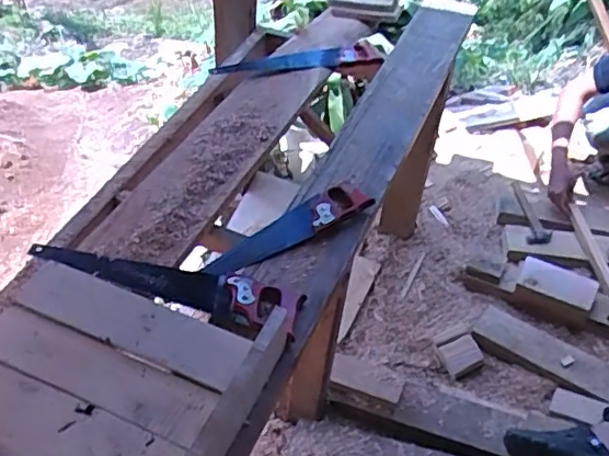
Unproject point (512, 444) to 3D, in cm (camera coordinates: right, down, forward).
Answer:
(46.2, 48.2, 140.8)

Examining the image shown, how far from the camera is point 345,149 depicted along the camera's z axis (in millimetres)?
1295

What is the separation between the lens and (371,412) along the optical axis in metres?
1.559

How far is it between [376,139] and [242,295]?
51.6cm

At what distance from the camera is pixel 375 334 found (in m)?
1.809

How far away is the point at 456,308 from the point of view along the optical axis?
1.821 metres

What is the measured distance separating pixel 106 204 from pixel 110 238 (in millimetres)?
131

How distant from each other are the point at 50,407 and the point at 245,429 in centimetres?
26.1

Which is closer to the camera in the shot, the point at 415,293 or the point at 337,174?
the point at 337,174

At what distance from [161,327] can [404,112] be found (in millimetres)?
747

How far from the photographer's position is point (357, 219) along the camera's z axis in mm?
1114

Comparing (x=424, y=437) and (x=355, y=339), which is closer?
(x=424, y=437)

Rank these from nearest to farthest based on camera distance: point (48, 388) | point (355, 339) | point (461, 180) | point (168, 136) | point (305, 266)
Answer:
1. point (48, 388)
2. point (305, 266)
3. point (168, 136)
4. point (355, 339)
5. point (461, 180)

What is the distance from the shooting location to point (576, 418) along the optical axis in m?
1.542

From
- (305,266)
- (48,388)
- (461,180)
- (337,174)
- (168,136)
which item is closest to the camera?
(48,388)

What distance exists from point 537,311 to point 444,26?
82.5 cm

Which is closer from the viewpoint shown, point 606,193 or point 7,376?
point 7,376

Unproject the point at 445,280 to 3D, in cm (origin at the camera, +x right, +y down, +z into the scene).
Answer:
(42.0, 15.5, 188.7)

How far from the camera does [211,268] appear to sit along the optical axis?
3.495 feet

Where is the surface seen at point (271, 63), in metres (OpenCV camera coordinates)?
(-0.083, -0.410, 1.573)

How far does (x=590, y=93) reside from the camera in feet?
6.462

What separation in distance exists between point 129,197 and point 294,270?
0.365 m

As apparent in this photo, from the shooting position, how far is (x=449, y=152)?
2.421m
